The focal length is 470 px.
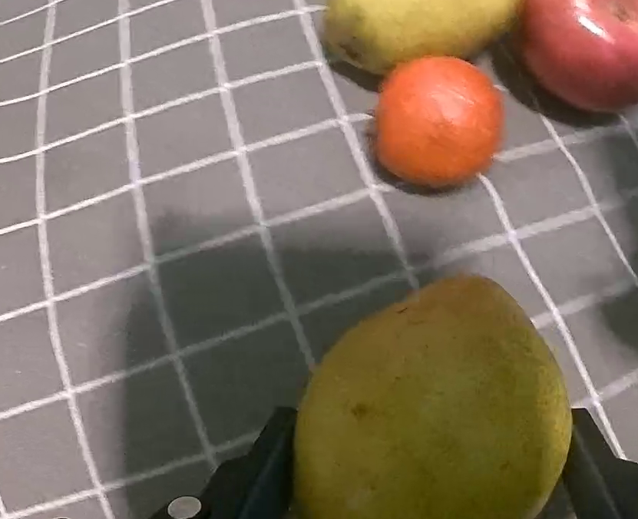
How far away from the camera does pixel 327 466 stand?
85mm

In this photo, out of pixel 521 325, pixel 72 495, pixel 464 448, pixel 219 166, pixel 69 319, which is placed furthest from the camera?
pixel 219 166

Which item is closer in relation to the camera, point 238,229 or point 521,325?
point 521,325

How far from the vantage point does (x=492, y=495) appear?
0.074 meters

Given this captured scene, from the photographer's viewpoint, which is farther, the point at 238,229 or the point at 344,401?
the point at 238,229

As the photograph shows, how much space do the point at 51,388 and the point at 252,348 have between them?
0.240 feet

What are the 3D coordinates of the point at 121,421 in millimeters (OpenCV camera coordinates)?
(-66, 49, 136)

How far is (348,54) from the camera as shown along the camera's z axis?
164mm

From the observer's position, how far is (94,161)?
0.552 ft

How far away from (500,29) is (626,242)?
96mm

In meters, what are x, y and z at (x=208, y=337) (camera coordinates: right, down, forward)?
(-0.036, 0.024, 0.148)

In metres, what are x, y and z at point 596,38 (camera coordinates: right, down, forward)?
(0.091, -0.080, 0.130)

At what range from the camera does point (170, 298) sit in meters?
0.152

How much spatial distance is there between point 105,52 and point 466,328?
0.641 feet

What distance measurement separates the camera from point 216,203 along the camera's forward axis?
0.540ft

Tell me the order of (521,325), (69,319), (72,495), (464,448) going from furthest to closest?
(69,319)
(72,495)
(521,325)
(464,448)

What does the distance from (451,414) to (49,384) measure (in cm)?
13.1

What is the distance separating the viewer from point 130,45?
0.617ft

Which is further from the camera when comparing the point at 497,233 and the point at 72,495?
the point at 497,233

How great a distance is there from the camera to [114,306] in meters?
0.149

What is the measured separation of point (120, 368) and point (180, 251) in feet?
0.144

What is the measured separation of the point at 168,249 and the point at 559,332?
13.6cm

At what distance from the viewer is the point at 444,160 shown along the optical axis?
0.137 metres
